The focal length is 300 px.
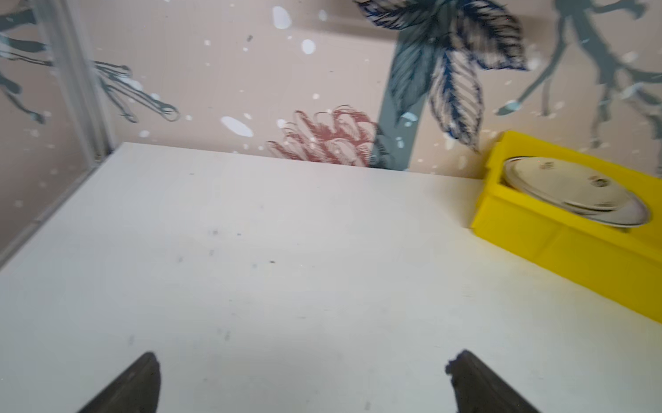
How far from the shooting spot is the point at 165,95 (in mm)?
529

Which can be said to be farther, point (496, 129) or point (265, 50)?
point (496, 129)

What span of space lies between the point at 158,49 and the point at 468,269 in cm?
60.6

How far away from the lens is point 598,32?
53.5cm

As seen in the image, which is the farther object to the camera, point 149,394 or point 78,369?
point 78,369

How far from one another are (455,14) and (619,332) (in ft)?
1.591

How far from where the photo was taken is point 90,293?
1.070 feet

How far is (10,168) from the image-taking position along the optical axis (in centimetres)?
39.0

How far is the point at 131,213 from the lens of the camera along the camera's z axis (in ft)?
1.397

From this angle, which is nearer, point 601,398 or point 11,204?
point 601,398

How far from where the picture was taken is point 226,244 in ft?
1.362

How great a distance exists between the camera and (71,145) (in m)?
0.500

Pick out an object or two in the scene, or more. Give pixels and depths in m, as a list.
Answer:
- bin (598, 268): 0.450 m

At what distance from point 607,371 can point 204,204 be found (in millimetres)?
560

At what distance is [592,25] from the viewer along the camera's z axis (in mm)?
528

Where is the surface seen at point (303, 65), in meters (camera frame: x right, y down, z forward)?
(-0.051, -0.239, 0.525)

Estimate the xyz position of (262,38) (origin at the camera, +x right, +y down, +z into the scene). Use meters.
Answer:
(-0.119, -0.271, 0.493)

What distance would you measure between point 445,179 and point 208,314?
515 mm
